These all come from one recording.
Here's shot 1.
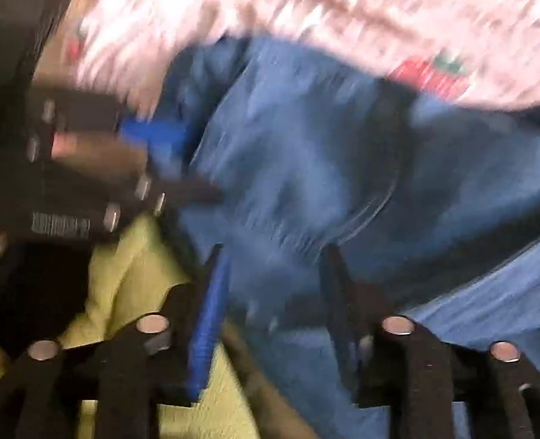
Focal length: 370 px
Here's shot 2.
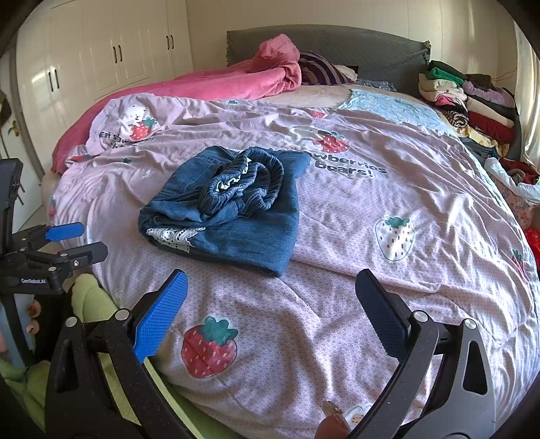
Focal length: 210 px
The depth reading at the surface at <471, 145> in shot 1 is 15.0 cm.
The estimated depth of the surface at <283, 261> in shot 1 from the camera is 17.8 cm.
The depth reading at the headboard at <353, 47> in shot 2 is 131.8 cm.
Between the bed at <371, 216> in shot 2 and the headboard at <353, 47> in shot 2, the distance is 198.4 cm.
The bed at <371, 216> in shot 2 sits 24.3 cm from the camera.
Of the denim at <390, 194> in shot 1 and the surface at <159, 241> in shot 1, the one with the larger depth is the surface at <159, 241> in shot 1.
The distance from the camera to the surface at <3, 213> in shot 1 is 12.4 cm.
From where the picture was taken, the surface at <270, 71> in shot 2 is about 92.0 cm away.
